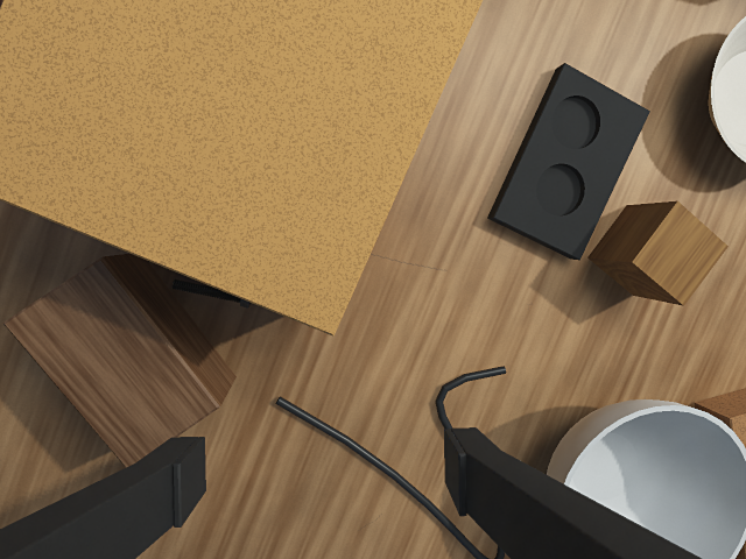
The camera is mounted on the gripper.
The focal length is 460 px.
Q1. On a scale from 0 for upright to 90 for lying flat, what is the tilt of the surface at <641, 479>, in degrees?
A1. 80

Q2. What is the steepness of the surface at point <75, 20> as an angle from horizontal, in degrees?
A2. 0

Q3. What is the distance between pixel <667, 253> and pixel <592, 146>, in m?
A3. 0.074

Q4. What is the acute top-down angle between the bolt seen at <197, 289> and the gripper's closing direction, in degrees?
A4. 14

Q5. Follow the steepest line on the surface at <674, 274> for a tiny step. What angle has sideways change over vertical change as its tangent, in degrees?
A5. 90

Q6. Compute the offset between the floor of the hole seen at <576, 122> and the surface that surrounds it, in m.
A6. 0.004

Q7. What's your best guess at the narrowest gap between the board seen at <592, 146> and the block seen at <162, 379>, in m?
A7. 0.176

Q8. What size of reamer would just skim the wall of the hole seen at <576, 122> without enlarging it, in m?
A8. 0.031

